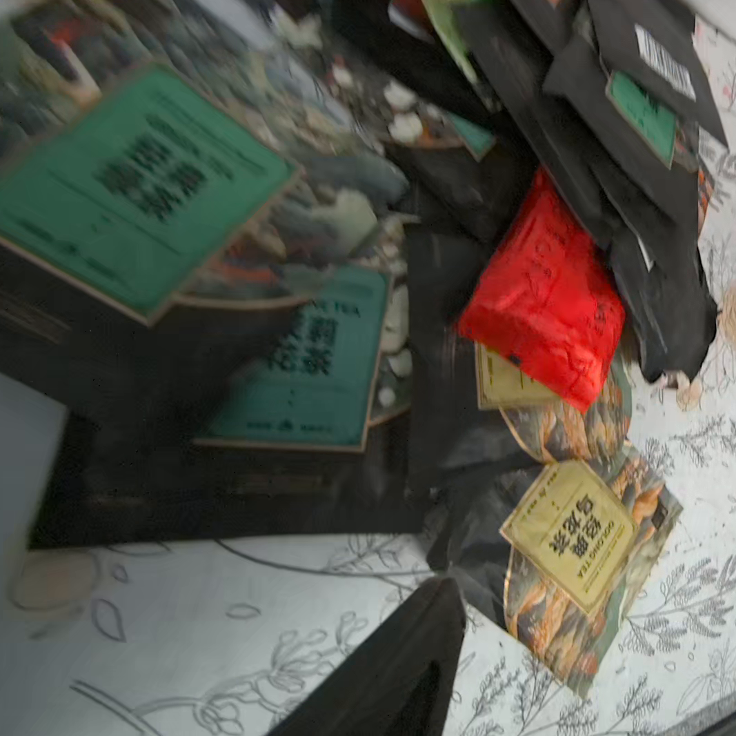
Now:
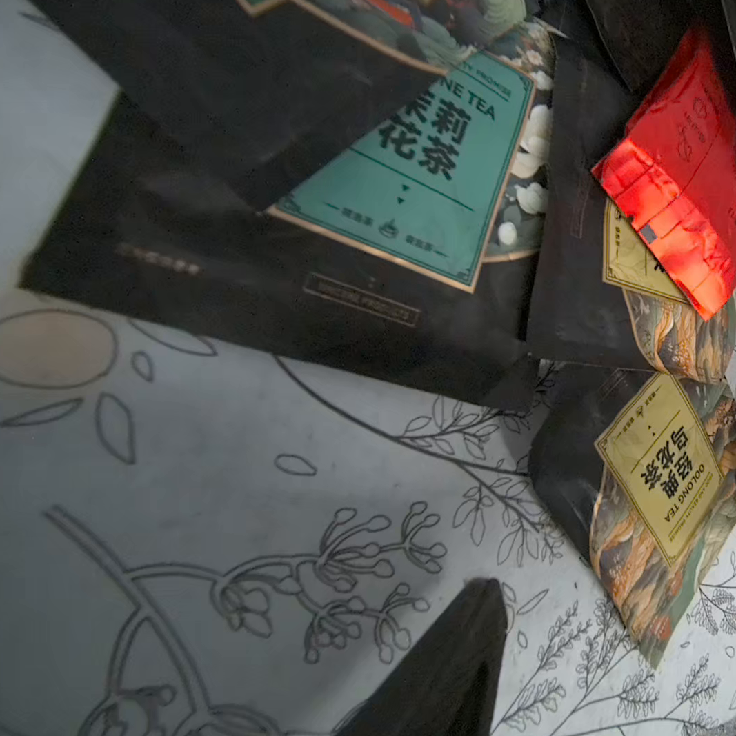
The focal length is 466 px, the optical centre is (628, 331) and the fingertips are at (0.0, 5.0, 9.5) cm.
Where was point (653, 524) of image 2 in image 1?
[566, 582]
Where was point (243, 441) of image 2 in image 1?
[200, 605]
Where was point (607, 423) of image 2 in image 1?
[510, 511]
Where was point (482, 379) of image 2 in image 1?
[383, 512]
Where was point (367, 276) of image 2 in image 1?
[275, 465]
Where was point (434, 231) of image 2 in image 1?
[323, 415]
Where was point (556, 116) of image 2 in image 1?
[412, 295]
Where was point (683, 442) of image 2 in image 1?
[589, 507]
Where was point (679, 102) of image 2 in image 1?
[522, 250]
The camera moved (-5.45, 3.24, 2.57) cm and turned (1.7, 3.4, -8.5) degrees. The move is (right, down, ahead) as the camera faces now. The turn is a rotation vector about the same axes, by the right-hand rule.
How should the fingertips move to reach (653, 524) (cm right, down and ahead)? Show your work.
In image 1: (566, 582)
Lens distortion: small
With the camera's turn undone = (566, 582) rotated by (-1.7, -3.4, 8.5) degrees = (498, 589)
Disparity in x = 498 - 653 = -155 px
Pixels from centre = 498 - 628 = -130 px
Depth = (focal length * move right - pixels from centre * move ahead) / disparity = (466 * (-5.45) - (-130) * 2.57) / (-155) = (-2539.7 - (-334.1)) / (-155) = -2205.6 / (-155) = 14.2 cm
Right of the camera: about 0.7 cm
Down from the camera: about 5.5 cm
Offset = (right, down, depth) - fingertips = (0.7, 5.5, 14.2) - (0.0, 5.0, 9.5) = (0.7, 0.5, 4.7) cm
Between the fingers? no
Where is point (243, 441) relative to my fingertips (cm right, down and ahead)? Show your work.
In image 1: (200, 605)
Lens distortion: small
With the camera's turn undone = (200, 605) rotated by (-1.7, -3.4, 8.5) degrees = (97, 568)
Disparity in x = 97 - 243 = -146 px
Pixels from centre = 97 - 628 = -531 px
Depth = (focal length * move right - pixels from centre * move ahead) / disparity = (466 * (-5.45) - (-531) * 2.57) / (-146) = (-2539.7 - (-1364.67)) / (-146) = -1175.03 / (-146) = 8.0 cm
Right of the camera = (x - centre x) * depth / focal length = (243 - 628) * 8.0 / 466 = -6.6 cm
Down from the camera = (y - centre y) * depth / focal length = (441 - 331) * 8.0 / 466 = 1.9 cm
Offset = (right, down, depth) - fingertips = (-6.6, 1.9, 8.0) - (0.0, 5.0, 9.5) = (-6.6, -3.1, -1.5) cm
Between the fingers? no
